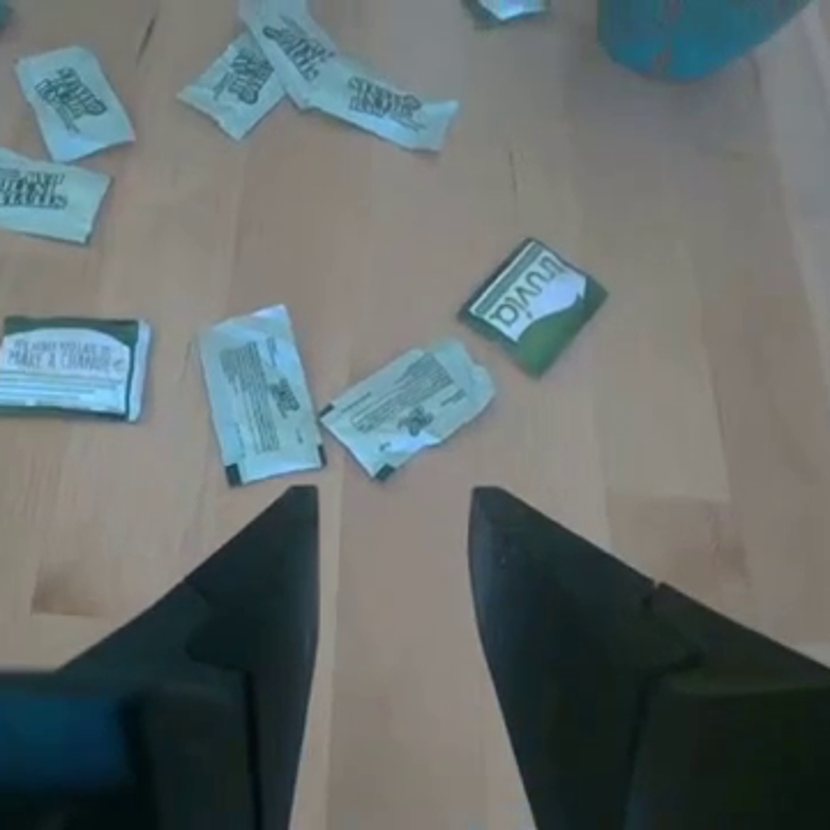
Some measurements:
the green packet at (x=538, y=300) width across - 4 centimetres
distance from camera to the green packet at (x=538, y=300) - 29 centimetres
